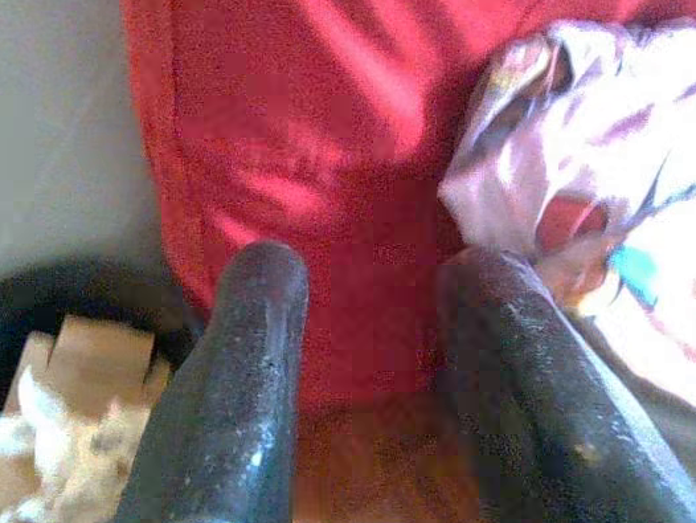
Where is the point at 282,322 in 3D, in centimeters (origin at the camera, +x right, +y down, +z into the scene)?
(-0.9, 0.8, 7.4)

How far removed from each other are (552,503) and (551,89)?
1.473 feet

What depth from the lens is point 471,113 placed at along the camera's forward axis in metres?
0.442

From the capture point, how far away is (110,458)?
1.821ft

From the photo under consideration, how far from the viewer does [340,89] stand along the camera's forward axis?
1.165 feet

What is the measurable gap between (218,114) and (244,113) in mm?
17

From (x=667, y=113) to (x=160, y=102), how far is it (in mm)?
398

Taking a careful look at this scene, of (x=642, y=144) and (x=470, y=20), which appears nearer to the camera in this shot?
(x=470, y=20)

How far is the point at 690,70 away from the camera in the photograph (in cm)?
46.7

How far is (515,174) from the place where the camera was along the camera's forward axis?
0.427 metres

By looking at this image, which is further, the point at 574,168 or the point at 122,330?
the point at 122,330

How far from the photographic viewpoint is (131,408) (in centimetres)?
59.4

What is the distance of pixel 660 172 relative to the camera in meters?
0.424

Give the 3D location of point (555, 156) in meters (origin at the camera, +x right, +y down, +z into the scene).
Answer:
(0.164, -0.083, 0.424)

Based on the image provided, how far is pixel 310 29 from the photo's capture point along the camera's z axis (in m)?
0.303

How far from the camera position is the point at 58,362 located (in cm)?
57.2

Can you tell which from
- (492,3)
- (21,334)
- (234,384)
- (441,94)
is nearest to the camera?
(234,384)

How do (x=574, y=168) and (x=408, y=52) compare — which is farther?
(x=574, y=168)

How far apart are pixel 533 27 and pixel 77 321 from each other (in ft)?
1.781

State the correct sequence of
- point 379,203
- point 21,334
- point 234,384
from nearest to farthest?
point 234,384 → point 379,203 → point 21,334

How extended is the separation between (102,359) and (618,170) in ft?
1.793

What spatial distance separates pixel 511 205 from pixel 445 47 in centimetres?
13.9

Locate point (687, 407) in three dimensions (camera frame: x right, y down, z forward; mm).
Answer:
(244, 105, 391)
